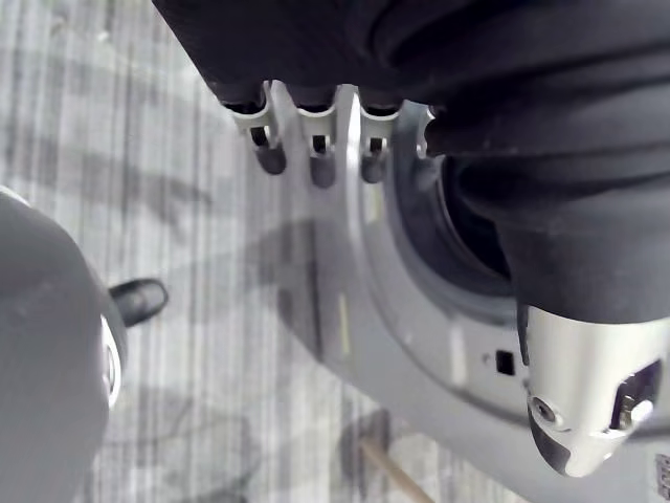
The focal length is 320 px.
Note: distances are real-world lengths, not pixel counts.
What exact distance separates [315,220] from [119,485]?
0.540m

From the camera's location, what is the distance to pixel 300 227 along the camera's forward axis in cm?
62.2

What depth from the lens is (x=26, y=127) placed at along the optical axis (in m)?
0.473

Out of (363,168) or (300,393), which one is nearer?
(363,168)

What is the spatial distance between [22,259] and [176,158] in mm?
453

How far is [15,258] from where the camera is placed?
0.487 ft

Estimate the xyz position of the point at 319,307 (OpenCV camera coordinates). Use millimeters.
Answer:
(-46, 92, 598)

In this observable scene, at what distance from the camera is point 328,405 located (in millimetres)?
614

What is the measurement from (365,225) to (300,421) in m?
0.410

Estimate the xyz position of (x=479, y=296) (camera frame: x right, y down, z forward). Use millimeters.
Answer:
(113, 30, 259)

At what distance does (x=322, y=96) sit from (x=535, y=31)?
92 millimetres

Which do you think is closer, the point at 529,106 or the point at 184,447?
the point at 529,106

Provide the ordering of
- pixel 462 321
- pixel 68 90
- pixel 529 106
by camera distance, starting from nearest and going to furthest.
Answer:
pixel 529 106, pixel 462 321, pixel 68 90

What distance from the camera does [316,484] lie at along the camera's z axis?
0.593 meters

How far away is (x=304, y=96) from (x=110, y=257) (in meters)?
0.522

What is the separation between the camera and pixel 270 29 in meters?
0.077

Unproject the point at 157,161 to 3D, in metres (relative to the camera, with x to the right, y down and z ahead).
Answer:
(-0.318, -0.167, 0.537)

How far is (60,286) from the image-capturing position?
16.9 centimetres

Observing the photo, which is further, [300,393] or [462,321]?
[300,393]

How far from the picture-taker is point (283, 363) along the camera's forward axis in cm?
58.8

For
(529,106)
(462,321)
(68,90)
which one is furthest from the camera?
(68,90)

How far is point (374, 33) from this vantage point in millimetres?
67

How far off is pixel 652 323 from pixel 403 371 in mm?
309
